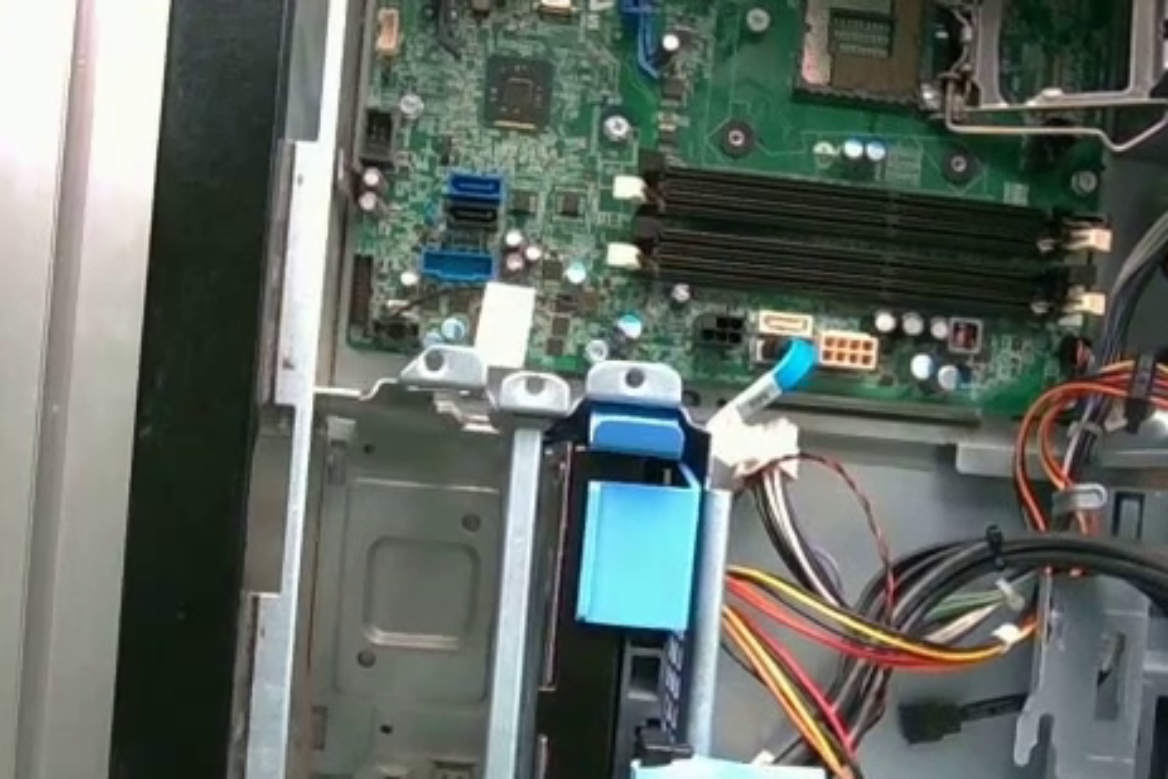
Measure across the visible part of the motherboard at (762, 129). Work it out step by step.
Physical size ≈ 23.7 cm
Opposite edges: (363, 121), (1096, 136)
Size in pixels = √((1096 - 363)² + (136 - 121)²) = 733 px
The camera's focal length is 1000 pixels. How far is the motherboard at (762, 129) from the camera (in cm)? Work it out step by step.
Depth = focal length · physical size / size in pixels = 1000 · 23.7 / 733 = 32.3 cm
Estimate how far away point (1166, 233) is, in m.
0.32
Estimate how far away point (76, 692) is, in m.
0.33
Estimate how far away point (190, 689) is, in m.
0.16
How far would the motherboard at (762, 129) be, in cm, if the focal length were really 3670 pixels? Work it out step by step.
Depth = focal length · physical size / size in pixels = 3670 · 23.7 / 733 = 118.7 cm
